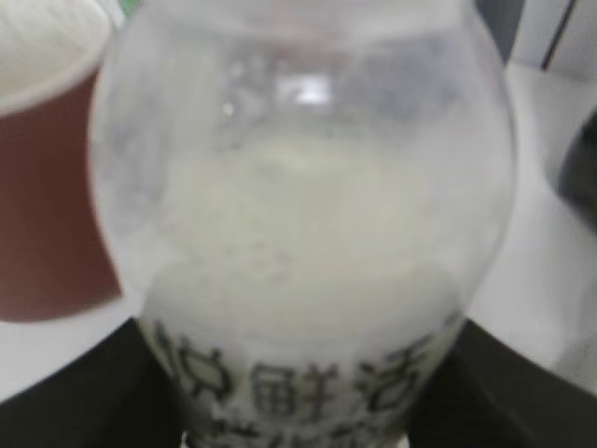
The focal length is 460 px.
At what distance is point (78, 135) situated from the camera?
121 millimetres

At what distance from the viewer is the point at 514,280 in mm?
193

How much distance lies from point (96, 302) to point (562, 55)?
30.2 cm

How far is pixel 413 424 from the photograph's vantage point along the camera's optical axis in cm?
9.5

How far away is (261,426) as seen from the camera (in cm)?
6.2

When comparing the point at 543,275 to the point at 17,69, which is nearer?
the point at 17,69

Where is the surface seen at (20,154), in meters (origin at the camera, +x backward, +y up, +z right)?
(-0.114, 0.013, -0.069)

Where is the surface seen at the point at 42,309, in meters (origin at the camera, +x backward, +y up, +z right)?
(-0.148, -0.033, -0.082)

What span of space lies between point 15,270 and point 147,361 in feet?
0.267

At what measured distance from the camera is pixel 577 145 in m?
0.210

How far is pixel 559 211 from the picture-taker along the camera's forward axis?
0.728 ft

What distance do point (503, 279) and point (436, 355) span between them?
0.125 m

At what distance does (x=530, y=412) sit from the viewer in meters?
0.062

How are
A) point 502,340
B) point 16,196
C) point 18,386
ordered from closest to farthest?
point 16,196 < point 18,386 < point 502,340

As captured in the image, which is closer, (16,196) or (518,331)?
(16,196)

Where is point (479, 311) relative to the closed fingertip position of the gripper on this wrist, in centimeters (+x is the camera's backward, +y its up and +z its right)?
(-6.0, -1.6, 7.2)

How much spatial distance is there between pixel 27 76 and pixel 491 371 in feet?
0.589

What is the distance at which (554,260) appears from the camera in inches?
7.93

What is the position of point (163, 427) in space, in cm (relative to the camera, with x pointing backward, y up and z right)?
(-8.5, -4.0, -2.5)

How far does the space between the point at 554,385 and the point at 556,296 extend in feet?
0.447

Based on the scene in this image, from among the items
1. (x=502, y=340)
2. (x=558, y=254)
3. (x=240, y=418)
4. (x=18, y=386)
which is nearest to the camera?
(x=240, y=418)

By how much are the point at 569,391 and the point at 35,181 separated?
0.124m

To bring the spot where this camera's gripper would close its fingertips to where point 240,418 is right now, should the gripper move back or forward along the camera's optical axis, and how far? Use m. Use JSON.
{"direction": "back", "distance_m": 0.059}

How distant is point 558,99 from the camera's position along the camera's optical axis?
11.52 inches

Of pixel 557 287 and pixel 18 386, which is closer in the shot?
pixel 18 386

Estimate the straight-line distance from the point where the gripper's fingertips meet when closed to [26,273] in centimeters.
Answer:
8.1

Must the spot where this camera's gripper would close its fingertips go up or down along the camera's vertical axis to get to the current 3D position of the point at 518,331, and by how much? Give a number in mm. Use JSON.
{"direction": "down", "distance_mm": 22}
